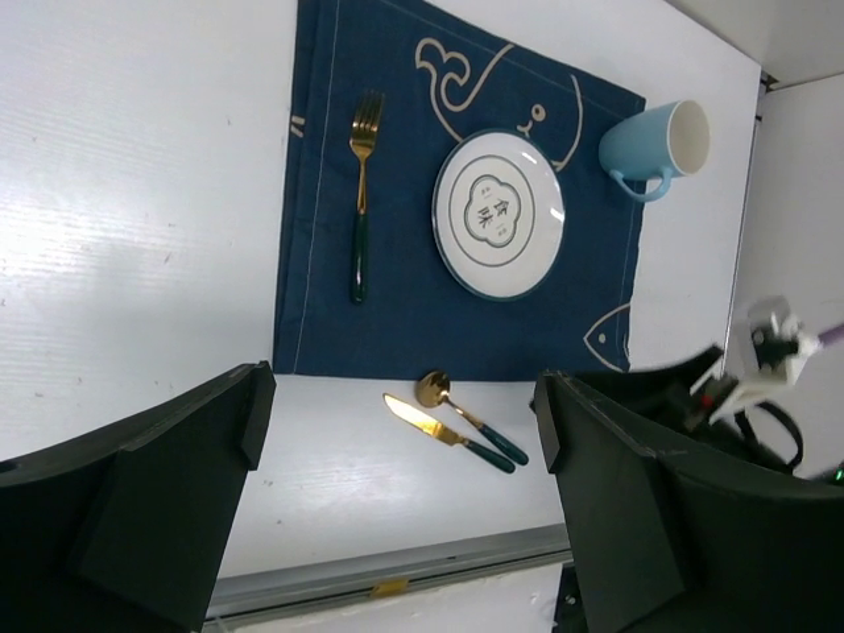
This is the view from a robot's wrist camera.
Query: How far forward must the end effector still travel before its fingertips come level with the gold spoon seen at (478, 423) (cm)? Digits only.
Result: 19.5
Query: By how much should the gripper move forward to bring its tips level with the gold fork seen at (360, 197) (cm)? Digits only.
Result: 30.9
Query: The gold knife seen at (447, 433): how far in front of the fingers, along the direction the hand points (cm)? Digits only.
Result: 17.8
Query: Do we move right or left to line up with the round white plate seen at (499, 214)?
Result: right
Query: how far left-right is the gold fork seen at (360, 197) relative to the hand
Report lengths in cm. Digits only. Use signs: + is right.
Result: -5.3
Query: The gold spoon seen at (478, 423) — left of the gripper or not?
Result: No.
